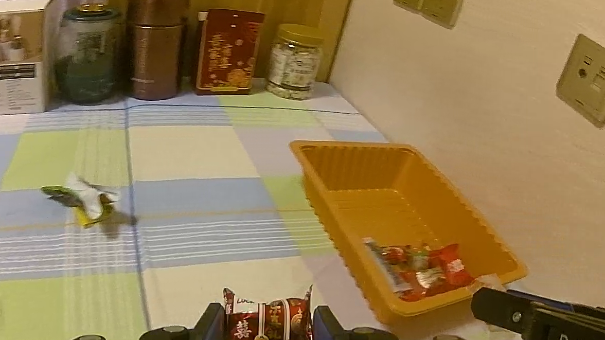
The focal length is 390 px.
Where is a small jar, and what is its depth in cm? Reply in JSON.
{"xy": [296, 61], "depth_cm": 69.6}
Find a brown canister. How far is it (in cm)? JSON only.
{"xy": [154, 43], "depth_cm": 58.1}
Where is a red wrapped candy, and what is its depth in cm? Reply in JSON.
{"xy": [267, 327], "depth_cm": 14.9}
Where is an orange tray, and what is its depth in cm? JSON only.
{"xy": [384, 152], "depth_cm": 52.7}
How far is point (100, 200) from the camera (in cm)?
36.8
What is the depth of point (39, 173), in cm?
43.9
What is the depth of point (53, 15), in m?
0.49
